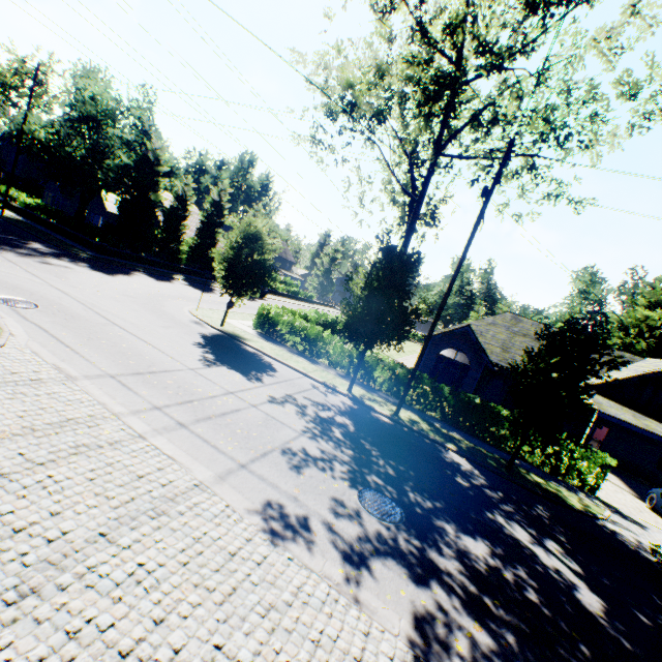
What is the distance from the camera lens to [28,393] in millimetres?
6734

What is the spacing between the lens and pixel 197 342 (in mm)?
14172

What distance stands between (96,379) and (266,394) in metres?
4.94

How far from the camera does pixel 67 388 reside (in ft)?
24.3

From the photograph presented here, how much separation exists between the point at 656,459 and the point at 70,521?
1176 inches

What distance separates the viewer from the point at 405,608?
204 inches

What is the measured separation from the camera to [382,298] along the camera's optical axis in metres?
14.1

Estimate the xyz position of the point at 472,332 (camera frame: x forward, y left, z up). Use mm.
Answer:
(23688, -10104, -111)

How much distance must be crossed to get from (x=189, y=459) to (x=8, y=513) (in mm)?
2715

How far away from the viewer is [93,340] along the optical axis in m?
10.4

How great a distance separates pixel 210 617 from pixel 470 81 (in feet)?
67.0

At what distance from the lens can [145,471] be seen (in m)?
5.85

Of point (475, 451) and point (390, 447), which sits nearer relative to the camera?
point (390, 447)

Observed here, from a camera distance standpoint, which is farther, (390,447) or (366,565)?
(390,447)

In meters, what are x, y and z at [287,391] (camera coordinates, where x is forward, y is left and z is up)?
(12.55, 1.67, -2.30)

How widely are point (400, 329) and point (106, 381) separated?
11.1 m

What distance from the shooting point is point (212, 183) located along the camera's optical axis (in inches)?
3056

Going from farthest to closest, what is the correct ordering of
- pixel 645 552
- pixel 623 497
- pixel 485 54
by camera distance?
pixel 623 497 > pixel 485 54 > pixel 645 552

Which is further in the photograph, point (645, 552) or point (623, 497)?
point (623, 497)

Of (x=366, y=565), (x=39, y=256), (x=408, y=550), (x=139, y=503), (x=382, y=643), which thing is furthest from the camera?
(x=39, y=256)

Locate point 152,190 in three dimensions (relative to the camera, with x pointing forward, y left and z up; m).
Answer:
(29.70, 16.01, 12.58)

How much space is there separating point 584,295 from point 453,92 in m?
68.1

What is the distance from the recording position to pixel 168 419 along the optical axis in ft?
25.4
